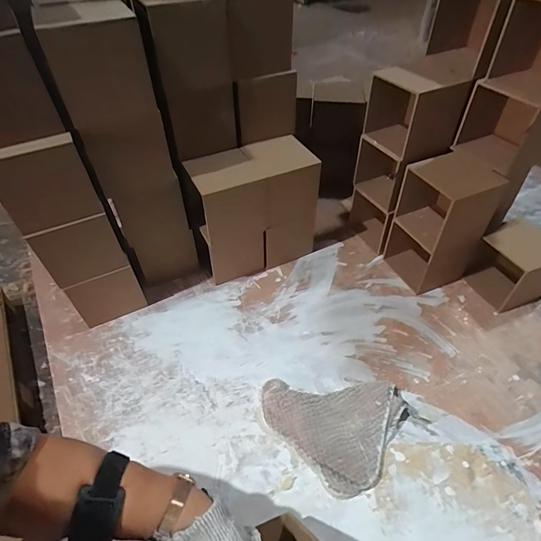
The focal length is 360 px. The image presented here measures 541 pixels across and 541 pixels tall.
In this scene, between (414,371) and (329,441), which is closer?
(329,441)

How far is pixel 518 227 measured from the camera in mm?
648

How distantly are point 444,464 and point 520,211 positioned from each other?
0.652 metres

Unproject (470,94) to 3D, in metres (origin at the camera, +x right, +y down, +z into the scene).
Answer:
(0.317, -0.279, 0.576)

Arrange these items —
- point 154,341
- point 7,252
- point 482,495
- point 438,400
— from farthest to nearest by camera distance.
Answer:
1. point 7,252
2. point 154,341
3. point 438,400
4. point 482,495

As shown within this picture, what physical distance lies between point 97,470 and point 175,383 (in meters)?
0.263

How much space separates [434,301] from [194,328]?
0.447 m

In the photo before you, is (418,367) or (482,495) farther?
(418,367)

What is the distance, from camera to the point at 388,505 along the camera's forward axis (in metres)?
0.458

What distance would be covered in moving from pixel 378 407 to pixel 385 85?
52.1cm

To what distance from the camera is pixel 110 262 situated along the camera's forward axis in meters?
0.587

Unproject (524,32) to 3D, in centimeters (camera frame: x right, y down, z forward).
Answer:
(36.8, -34.6, 52.8)

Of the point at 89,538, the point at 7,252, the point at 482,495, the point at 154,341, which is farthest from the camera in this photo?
the point at 7,252

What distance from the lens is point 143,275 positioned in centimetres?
70.9

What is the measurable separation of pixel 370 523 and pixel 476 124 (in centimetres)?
63.5

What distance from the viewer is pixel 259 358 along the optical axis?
61.3 cm

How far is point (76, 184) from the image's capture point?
486mm

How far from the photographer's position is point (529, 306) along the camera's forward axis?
0.671 meters

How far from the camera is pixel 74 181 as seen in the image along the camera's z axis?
1.585 ft

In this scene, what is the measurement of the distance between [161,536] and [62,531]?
0.256ft

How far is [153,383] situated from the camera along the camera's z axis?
1.911 ft

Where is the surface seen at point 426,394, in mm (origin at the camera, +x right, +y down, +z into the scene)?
(242, 192, 563)

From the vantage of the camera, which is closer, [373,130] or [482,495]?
[482,495]
